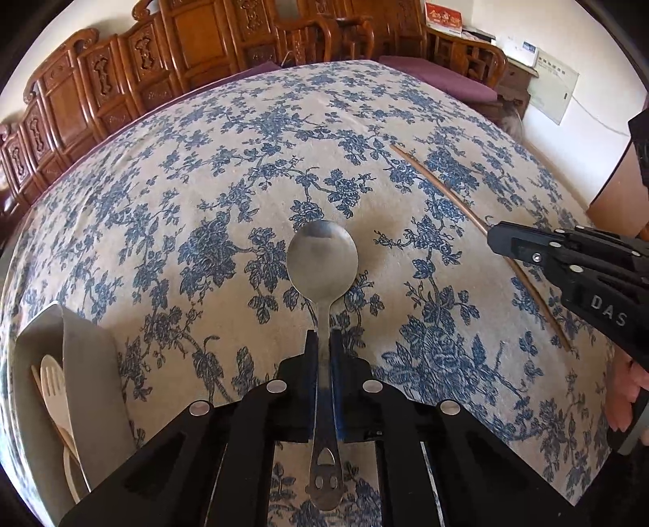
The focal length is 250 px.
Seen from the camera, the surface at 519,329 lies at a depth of 12.9 cm.
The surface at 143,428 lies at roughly 10.6 cm from the camera.
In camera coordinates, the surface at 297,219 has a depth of 17.8 cm.
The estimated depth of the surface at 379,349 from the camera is 13.2 cm.
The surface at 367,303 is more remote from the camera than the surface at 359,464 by 4.4 cm.
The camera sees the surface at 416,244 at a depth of 16.4 cm.
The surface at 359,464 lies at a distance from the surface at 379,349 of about 6.5 cm.
